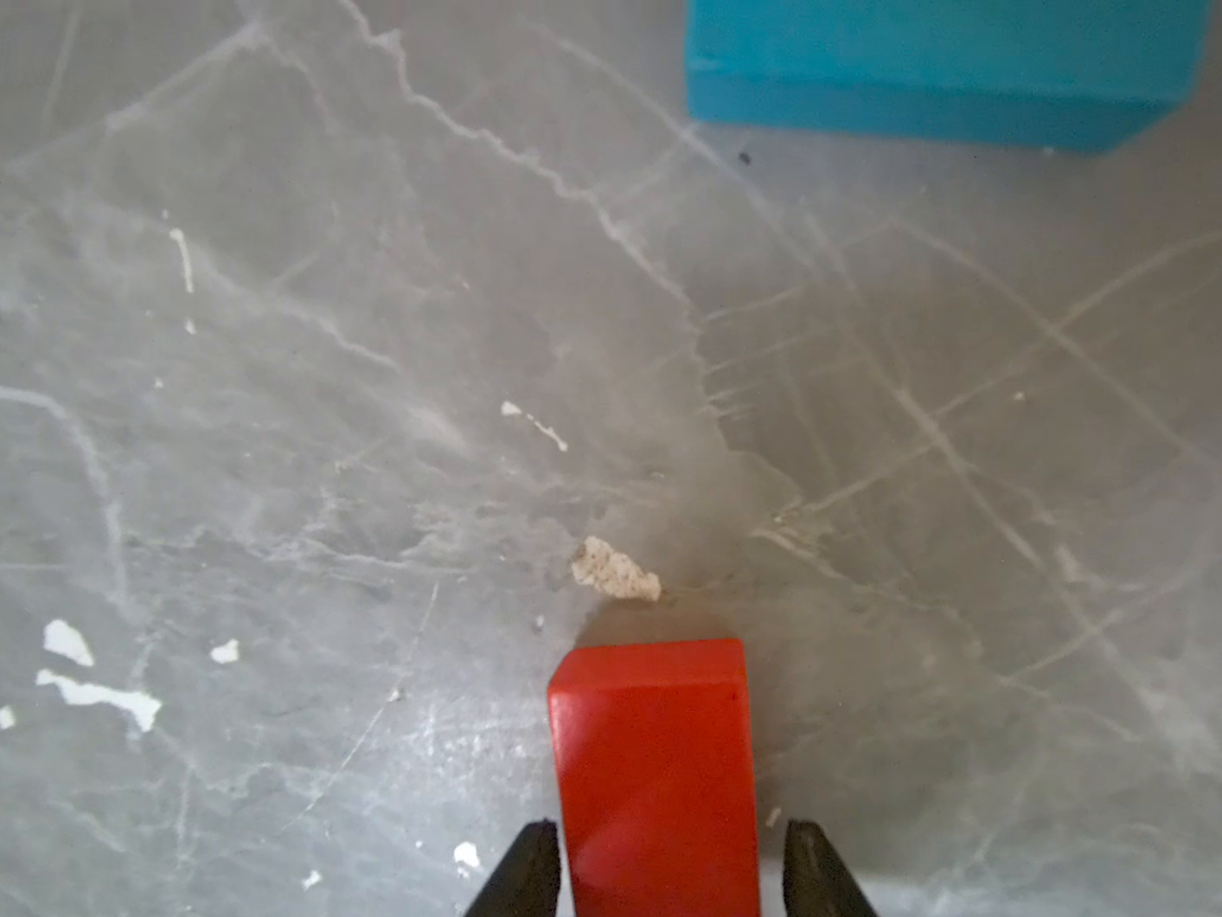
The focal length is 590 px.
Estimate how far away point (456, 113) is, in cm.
8.7
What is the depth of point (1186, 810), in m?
0.098
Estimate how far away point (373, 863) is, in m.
0.111
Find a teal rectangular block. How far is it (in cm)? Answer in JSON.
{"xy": [1047, 73], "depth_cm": 6.8}
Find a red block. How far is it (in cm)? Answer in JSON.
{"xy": [649, 708], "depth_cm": 8.1}
